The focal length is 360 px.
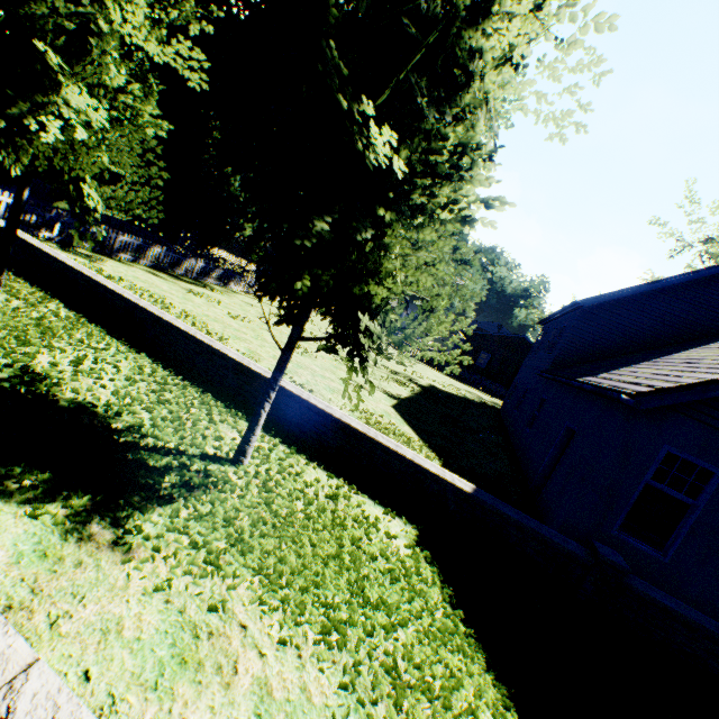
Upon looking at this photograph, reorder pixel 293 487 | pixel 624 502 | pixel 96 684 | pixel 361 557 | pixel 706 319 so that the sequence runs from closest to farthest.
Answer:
1. pixel 96 684
2. pixel 361 557
3. pixel 293 487
4. pixel 624 502
5. pixel 706 319

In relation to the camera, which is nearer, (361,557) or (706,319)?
(361,557)

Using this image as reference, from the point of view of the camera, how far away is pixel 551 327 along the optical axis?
21719 mm

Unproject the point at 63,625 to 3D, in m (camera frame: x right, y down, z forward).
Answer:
(-2.10, 1.88, 2.55)

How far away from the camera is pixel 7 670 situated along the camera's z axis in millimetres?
2209

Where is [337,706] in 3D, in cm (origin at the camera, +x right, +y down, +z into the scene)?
(-17, 270, 280)

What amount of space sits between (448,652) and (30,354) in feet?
23.6

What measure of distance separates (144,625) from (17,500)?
1742mm

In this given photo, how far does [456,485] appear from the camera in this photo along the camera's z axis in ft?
20.3

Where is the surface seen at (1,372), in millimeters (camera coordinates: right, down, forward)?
(-4965, 179, 4988)

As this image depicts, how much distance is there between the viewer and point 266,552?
13.0 ft

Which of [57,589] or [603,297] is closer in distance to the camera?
[57,589]

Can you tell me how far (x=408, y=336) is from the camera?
4.91 m

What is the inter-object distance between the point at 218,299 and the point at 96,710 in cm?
1846

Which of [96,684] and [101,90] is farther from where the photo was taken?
[101,90]

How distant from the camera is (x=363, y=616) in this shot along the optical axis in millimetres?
3734

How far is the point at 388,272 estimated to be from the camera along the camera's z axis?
4906mm

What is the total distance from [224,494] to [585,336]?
54.9 feet

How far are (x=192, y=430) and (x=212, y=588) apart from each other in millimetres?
2818

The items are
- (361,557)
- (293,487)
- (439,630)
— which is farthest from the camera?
(293,487)

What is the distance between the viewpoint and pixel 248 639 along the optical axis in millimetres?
3006

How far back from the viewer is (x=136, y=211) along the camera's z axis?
781 cm

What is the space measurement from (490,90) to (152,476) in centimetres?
600
